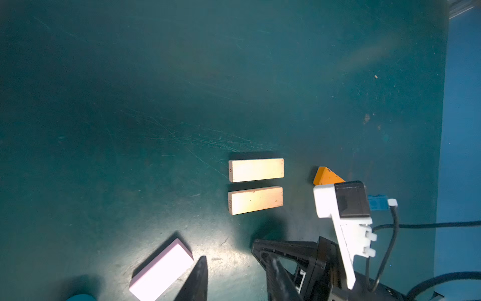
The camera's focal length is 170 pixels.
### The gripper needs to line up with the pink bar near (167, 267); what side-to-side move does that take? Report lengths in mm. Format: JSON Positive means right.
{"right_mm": -73}

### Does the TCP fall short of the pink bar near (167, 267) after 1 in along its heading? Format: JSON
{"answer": true}

